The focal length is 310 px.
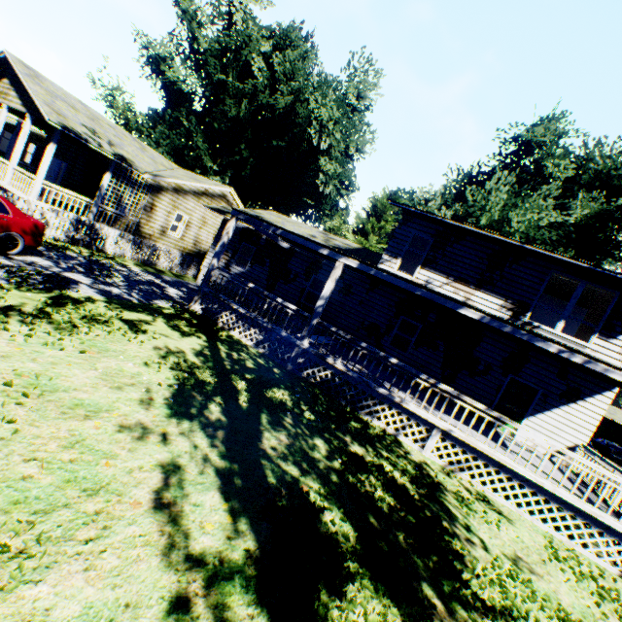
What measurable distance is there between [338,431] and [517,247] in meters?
10.6

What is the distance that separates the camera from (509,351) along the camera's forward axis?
1283 cm

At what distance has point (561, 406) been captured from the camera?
1202cm

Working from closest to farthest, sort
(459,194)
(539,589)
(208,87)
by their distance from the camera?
(539,589), (459,194), (208,87)

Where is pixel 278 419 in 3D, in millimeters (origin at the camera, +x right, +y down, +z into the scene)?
(-740, 2462, 7066)

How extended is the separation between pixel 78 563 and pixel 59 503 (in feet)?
2.27

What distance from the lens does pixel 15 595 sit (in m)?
2.36

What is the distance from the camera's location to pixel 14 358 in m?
4.94

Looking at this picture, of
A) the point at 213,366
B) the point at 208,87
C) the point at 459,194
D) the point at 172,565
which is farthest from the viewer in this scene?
the point at 208,87

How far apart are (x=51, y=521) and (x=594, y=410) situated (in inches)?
622

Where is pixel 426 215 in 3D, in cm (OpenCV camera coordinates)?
(498, -414, 1344)

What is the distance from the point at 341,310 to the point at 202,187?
1309 cm

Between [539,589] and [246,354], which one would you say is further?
[246,354]

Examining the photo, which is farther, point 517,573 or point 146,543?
point 517,573

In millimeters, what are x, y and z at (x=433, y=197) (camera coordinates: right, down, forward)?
(13218, -12173, 33438)

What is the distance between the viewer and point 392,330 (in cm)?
1466

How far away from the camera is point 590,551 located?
26.2 feet

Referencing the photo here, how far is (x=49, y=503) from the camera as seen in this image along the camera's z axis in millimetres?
3098

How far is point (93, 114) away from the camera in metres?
17.6

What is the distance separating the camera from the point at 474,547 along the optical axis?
577 centimetres

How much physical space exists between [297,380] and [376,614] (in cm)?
706

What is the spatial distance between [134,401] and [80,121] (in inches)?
654

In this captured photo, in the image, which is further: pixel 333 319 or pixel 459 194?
pixel 459 194
